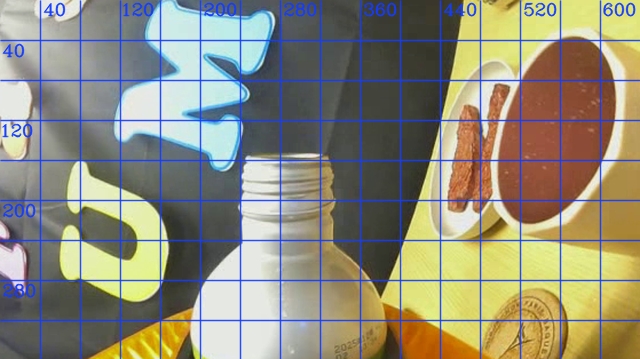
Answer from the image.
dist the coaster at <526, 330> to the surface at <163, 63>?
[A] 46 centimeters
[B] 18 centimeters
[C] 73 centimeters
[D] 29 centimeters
[C]
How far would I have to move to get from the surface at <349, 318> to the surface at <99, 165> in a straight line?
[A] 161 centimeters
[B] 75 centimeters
[B]
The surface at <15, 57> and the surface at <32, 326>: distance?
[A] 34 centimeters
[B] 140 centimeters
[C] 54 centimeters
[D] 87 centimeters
[D]
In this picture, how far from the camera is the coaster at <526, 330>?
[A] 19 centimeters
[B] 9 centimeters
[A]
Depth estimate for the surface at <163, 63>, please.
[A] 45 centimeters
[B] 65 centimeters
[B]
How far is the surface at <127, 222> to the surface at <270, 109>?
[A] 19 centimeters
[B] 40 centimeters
[B]
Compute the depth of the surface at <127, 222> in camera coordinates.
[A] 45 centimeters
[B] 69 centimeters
[B]
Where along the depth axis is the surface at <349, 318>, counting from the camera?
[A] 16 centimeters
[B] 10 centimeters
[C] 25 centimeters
[B]
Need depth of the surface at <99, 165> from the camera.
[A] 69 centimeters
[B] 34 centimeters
[A]
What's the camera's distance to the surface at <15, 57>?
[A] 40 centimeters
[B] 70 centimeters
[B]
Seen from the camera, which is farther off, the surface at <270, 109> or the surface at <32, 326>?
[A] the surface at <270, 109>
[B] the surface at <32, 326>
[B]
